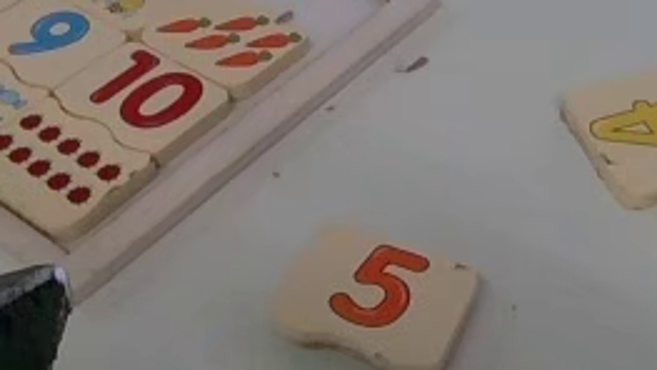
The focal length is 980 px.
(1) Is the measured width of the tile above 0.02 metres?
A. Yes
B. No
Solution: A
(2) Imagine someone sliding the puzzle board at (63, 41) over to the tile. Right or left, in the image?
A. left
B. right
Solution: B
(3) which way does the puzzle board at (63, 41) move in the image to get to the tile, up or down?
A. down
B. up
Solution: A
